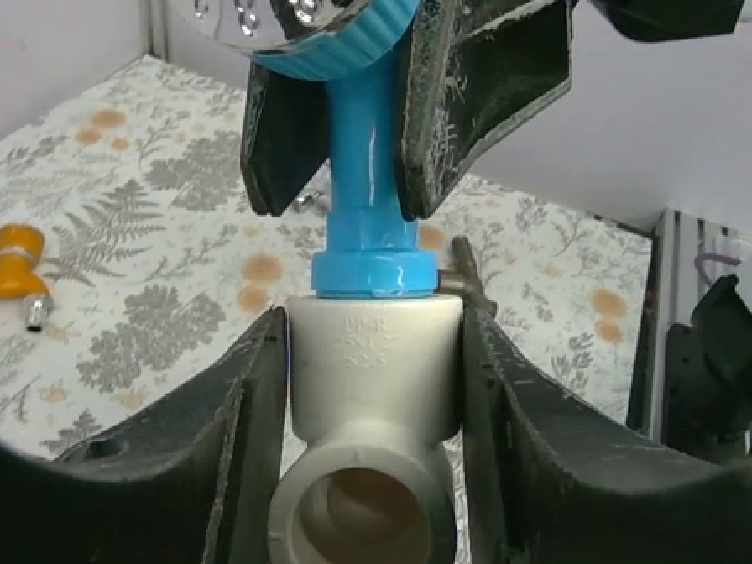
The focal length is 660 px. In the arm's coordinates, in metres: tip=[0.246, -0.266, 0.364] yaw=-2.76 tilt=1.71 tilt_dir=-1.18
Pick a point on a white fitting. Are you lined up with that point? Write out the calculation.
White fitting: pixel (361, 532)
Spot straight below the gripper: (375, 328)
Error right in the picture: about -0.001 m
Error up in the picture: about -0.044 m
Picture right, in the arm's axes = (cos(yaw), sin(yaw)) = (cos(-2.76), sin(-2.76)) = (-0.928, -0.372)
Picture up, in the arm's axes = (-sin(yaw), cos(yaw)) = (0.372, -0.928)
Move = error right * picture right + error up * picture up = -0.001 * (-0.928, -0.372) + (-0.044) * (0.372, -0.928) = (-0.015, 0.041) m
Target = tip + move = (0.246, -0.266) + (-0.015, 0.041) = (0.231, -0.225) m
Length of the move = sqrt((-0.015)^2 + 0.041^2) = 0.044 m
Lined up (within 0.02 m)? 0.044 >= 0.02, so no
